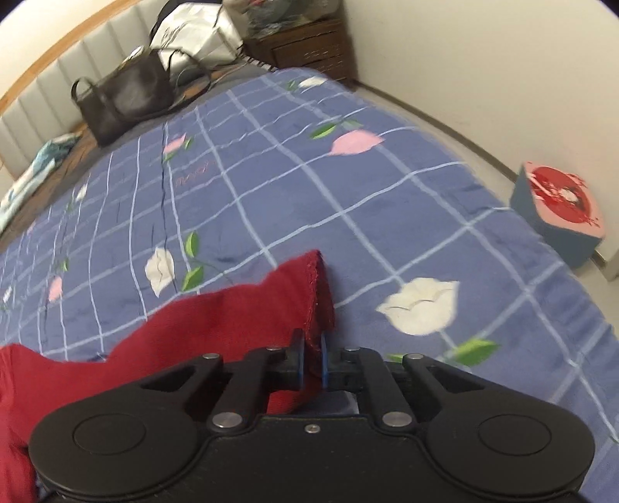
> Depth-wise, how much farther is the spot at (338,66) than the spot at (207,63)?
64.2 cm.
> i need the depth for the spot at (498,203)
20.1 cm.
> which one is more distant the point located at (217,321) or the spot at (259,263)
The spot at (259,263).
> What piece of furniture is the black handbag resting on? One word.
Bed
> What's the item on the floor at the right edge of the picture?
A blue-grey box with a pink and red top
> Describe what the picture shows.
A black two-jaw gripper is over a bed with a blue flowered cover and a red cloth item on it, with bags toward the back and a small box on the floor to the right.
